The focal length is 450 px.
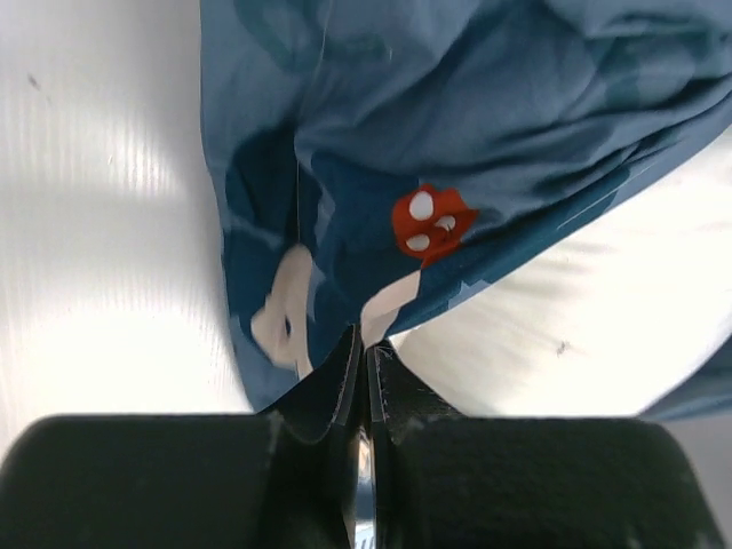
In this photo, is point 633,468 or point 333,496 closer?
point 633,468

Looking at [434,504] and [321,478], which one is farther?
[321,478]

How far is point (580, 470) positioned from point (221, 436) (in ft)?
0.08

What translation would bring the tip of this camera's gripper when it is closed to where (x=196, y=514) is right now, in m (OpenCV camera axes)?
(-0.009, -0.002, -0.120)

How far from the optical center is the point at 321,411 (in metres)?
0.08

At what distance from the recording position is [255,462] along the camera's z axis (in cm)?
3.1

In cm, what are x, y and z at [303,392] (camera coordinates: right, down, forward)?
(-1.2, 2.2, 8.8)

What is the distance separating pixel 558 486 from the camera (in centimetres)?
3.0

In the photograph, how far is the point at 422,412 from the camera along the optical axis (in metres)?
0.08

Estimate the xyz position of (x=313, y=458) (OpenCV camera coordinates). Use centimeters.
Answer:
(-0.5, 1.8, 4.5)

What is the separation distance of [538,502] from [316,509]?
1.25 inches

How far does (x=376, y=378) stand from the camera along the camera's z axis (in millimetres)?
96

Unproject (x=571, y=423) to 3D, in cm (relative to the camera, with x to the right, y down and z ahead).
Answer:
(1.6, 1.0, 3.3)

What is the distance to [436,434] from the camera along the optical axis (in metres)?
0.03

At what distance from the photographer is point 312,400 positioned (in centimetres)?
8.4

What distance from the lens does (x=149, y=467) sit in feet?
0.10

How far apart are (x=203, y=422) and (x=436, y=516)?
0.71 inches

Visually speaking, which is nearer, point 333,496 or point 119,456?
point 119,456

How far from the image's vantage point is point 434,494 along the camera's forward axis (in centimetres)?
3.0

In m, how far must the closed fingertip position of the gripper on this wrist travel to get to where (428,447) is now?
0.12
